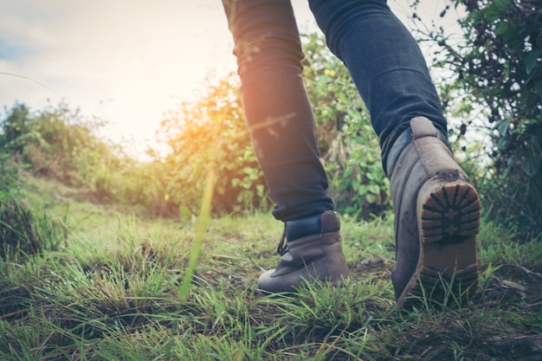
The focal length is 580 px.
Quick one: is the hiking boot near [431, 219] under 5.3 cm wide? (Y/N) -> N
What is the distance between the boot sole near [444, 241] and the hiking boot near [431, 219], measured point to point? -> 4 cm
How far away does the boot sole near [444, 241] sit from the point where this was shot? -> 77 cm
